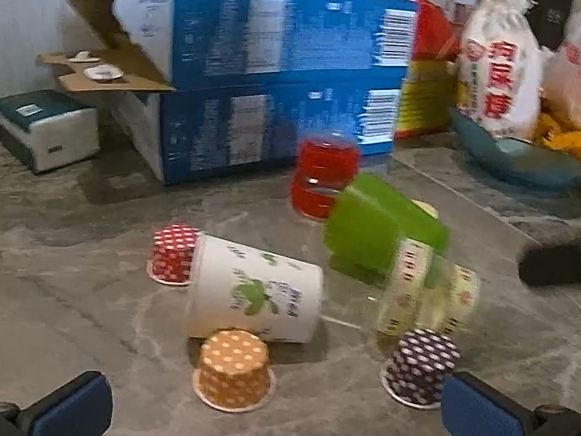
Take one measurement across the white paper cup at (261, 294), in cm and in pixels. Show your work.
True size ≈ 7.9 cm
Endpoints: (188, 284), (322, 303)
Apparent size = √((322 - 188)² + (303 - 284)²) = 135 px
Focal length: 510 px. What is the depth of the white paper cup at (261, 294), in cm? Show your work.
Distance from the camera = focal length × true size / apparent size = 510 × 7.9 / 135 = 29.8 cm
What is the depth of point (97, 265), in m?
0.388
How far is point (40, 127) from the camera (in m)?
0.492
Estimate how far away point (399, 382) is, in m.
0.293
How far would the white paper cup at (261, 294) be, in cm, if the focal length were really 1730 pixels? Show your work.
Distance from the camera = focal length × true size / apparent size = 1730 × 7.9 / 135 = 101.2 cm
